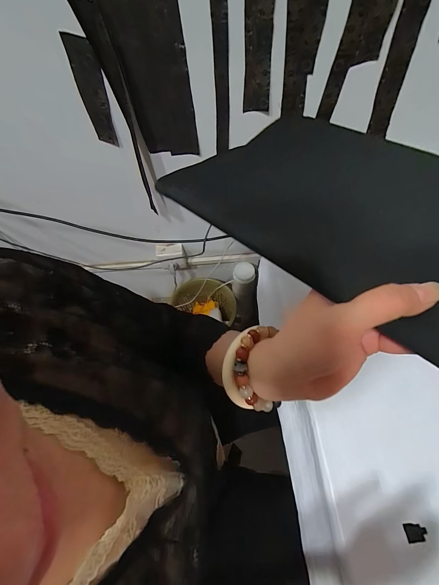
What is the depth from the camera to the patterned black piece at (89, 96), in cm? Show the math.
Edge pixels: (74, 34), (110, 144)
Physical span parallel to the image plane ≈ 21.3 cm
Span in the image = sqrt((110 - 74)^2 + (144 - 34)^2) = 116 px
Focal length ≈ 260 px
Depth = focal length * physical span / span in the image = 260 * 21.3 / 116 = 47.7 cm
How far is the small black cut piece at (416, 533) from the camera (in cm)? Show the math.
Edge pixels: (403, 531), (427, 531)
Physical span parallel to the image plane ≈ 3.2 cm
Span in the image = 427 - 403 = 24 px
Depth = focal length * physical span / span in the image = 260 * 3.2 / 24 = 34.7 cm
